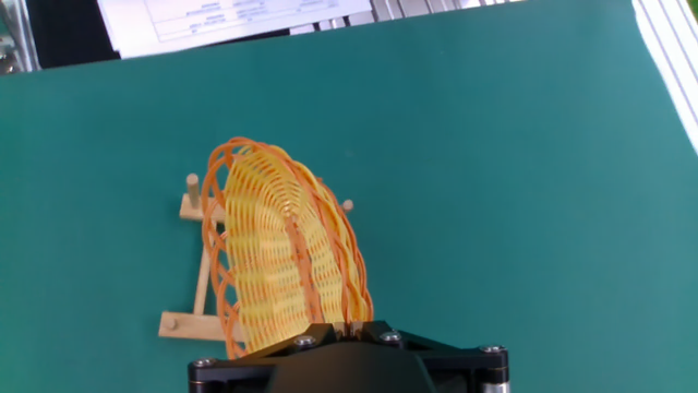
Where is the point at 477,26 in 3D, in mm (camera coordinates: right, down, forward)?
(168, -240, 671)

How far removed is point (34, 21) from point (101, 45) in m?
0.069

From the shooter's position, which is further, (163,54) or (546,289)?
(546,289)

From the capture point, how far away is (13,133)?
0.472 meters

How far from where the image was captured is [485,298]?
56.7 cm

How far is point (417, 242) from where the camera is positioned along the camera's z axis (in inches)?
22.09

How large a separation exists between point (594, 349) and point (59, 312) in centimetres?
57.5

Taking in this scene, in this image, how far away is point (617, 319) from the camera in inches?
24.00

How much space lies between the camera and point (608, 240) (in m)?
0.638

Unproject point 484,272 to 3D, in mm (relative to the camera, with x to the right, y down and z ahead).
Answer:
(154, 80, 576)

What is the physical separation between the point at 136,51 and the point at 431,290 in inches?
16.17

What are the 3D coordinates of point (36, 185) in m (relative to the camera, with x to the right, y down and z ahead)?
(-0.299, -0.017, 0.466)

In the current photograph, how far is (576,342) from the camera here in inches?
23.01

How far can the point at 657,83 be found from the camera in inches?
29.18

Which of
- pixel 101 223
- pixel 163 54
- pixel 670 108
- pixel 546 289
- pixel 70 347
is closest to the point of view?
pixel 70 347

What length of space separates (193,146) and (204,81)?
78 millimetres

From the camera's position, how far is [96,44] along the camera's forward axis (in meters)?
0.517

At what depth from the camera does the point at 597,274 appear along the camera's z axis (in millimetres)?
618

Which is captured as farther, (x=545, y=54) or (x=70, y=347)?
(x=545, y=54)

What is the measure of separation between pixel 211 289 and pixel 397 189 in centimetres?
23.4

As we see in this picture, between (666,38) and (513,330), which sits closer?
(513,330)

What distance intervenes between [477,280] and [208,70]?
0.384 metres

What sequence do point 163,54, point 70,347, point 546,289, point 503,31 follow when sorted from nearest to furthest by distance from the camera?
point 70,347
point 163,54
point 546,289
point 503,31
